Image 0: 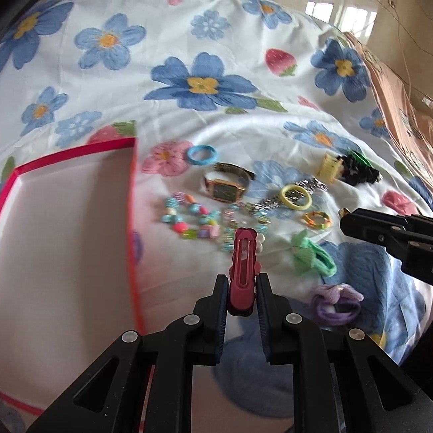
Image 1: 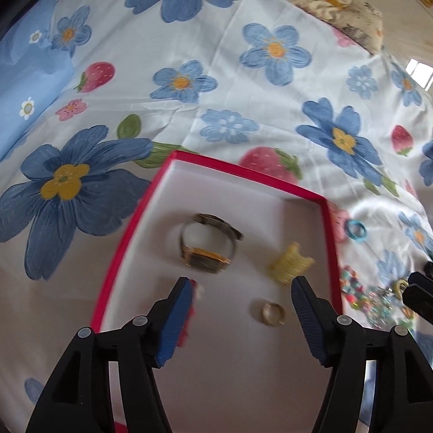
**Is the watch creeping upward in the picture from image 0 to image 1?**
No

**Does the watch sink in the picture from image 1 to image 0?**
No

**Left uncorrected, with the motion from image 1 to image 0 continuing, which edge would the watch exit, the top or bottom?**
Top

